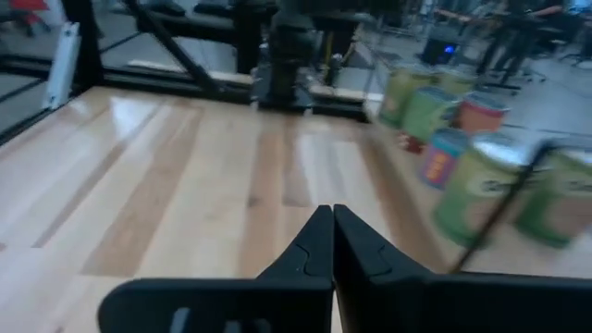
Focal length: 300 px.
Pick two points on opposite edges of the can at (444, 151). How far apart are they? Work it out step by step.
Actual span ≈ 7.9 cm
Edge pixels: (428, 183), (455, 130)
Apparent span = sqrt((455 - 428)^2 + (183 - 130)^2) = 59 px
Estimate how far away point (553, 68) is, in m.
4.311
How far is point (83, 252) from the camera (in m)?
0.281
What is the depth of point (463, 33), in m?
4.078
